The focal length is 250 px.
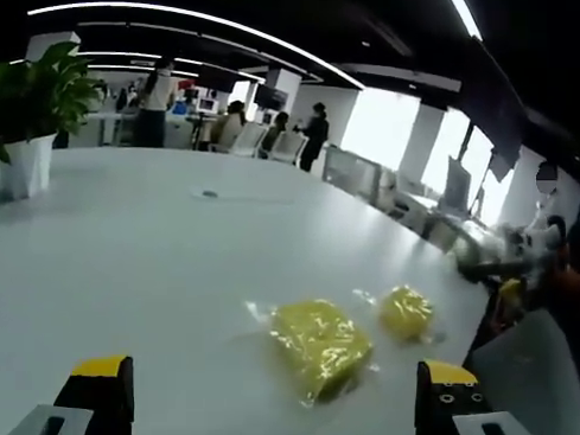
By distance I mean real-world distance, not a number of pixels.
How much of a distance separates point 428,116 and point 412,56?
44.65 inches

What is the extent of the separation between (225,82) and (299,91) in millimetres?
2975

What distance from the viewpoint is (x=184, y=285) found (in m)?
0.26

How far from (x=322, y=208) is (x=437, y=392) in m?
0.63

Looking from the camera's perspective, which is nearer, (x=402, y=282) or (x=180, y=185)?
(x=402, y=282)

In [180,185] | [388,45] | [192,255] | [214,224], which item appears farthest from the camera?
[388,45]

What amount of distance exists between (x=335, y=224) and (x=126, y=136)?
2.93 m

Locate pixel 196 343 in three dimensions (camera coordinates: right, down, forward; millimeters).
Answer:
(-85, 114, 197)

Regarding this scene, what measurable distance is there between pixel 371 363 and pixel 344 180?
1.36 meters

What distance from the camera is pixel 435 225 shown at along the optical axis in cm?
90.2

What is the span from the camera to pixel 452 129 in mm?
3133

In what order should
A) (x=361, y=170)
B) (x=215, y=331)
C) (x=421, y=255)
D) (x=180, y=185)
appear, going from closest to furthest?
1. (x=215, y=331)
2. (x=180, y=185)
3. (x=421, y=255)
4. (x=361, y=170)

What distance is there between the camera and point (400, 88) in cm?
369.5

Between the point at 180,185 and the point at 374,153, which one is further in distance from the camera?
the point at 374,153

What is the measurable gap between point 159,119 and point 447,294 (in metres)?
2.79

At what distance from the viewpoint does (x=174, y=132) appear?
106.12 inches

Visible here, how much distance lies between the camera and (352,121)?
14.740 feet

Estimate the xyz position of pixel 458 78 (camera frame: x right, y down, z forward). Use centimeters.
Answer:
(216.0, -181.8, 230.0)

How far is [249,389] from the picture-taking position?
17.2 centimetres

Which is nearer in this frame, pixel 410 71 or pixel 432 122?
pixel 410 71

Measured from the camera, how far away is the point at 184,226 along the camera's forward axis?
1.215 feet

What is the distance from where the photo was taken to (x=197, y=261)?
307 millimetres

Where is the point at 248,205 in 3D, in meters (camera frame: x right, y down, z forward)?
(-0.088, -0.026, 0.532)
